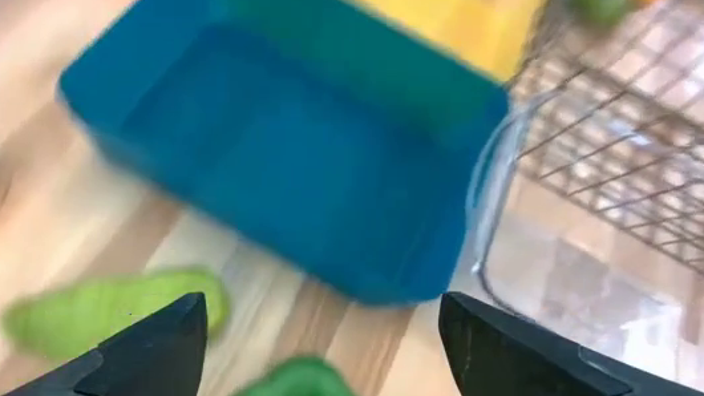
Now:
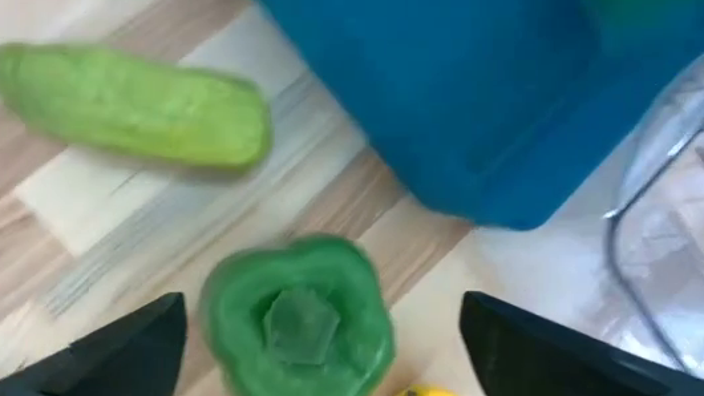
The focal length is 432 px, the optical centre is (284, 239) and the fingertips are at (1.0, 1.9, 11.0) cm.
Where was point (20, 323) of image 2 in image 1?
out of view
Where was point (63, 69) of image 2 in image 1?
[62, 308]
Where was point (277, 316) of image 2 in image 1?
out of view
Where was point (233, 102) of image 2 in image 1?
[191, 285]
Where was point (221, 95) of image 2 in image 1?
[180, 282]
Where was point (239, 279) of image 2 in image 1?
out of view
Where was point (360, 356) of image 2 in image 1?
out of view
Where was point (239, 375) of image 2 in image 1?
out of view
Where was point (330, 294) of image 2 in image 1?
out of view
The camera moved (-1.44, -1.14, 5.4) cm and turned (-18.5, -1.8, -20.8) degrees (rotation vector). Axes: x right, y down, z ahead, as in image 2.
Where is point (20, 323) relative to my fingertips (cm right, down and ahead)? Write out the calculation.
Same point in image 1: out of view, so can't triangulate
Depth by eye: about 20.7 cm
Right of the camera: about -12.8 cm
Down from the camera: about 4.1 cm
Offset = (right, down, depth) - fingertips = (-12.8, 4.1, 20.7) - (1.0, 1.9, 11.0) = (-13.8, 2.2, 9.7) cm
Would closing now pinch that exact spot? no
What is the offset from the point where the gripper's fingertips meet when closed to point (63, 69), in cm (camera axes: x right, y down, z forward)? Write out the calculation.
Same point in image 1: (62, 308)
Lens distortion: small
Without the rotation = (62, 308) rotated by (18.5, 1.8, 20.8) degrees = (88, 88)
Disparity in x = 88 - 63 = 25 px
Pixels from centre = 88 - 284 = -196 px
Depth = (focal length * move right - pixels from centre * move ahead) / disparity = (432 * (-1.44) - (-196) * 5.4) / 25 = (-622.08 - (-1058.4)) / 25 = 436.32 / 25 = 17.5 cm
Right of the camera: about -9.1 cm
Down from the camera: about -7.0 cm
Offset = (right, down, depth) - fingertips = (-9.1, -7.0, 17.5) - (1.0, 1.9, 11.0) = (-10.1, -8.9, 6.5) cm
Would closing now pinch that exact spot? no
